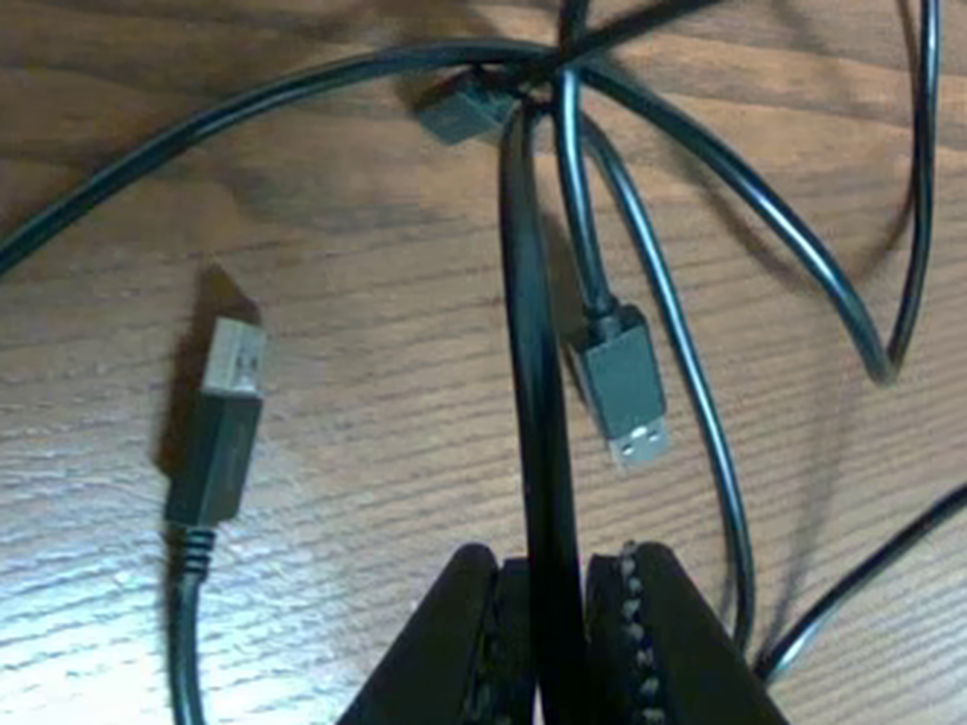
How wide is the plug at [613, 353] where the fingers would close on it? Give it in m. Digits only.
0.017
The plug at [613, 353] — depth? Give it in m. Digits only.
0.194
